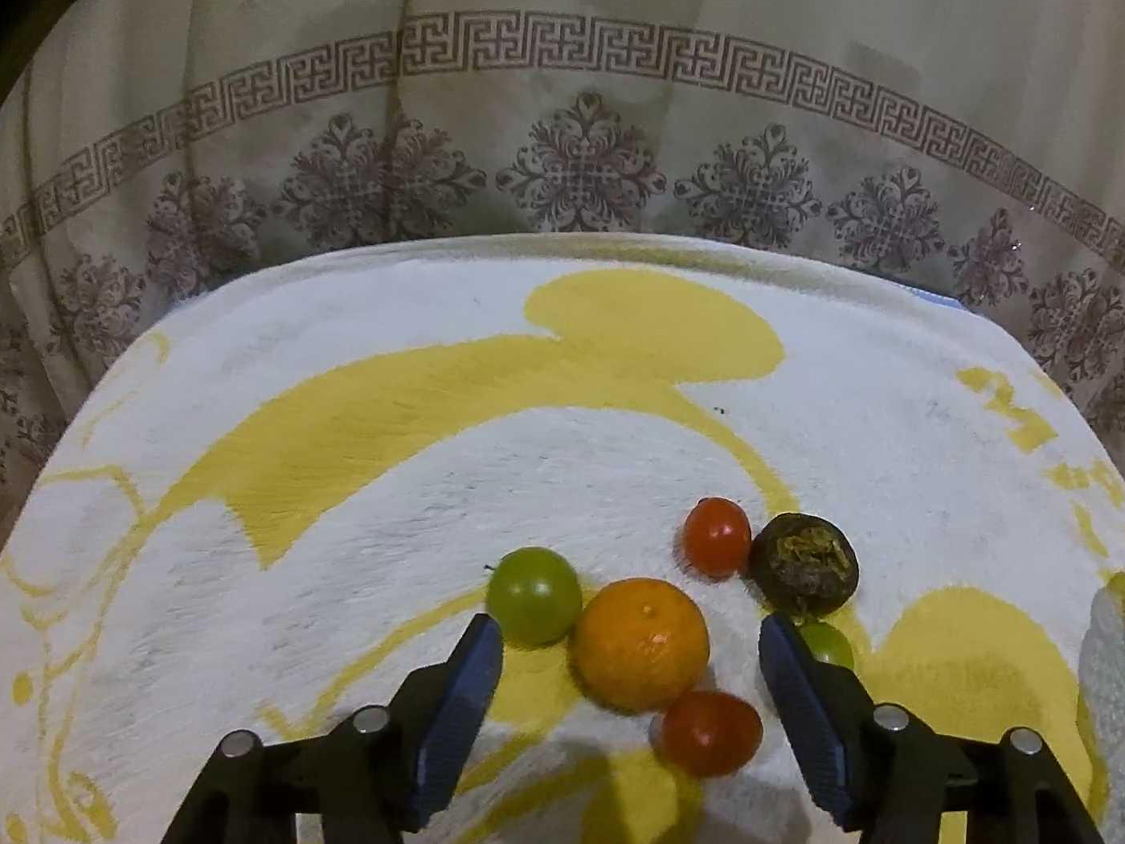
From the viewpoint of this photo, the red tomato @ (710, 732) is 0.120 m away.
The breadth of the green fruit @ (533, 594) is about 0.030 m.
The distance from the orange @ (640, 644) to the red tomato @ (710, 732) is 0.031 m.
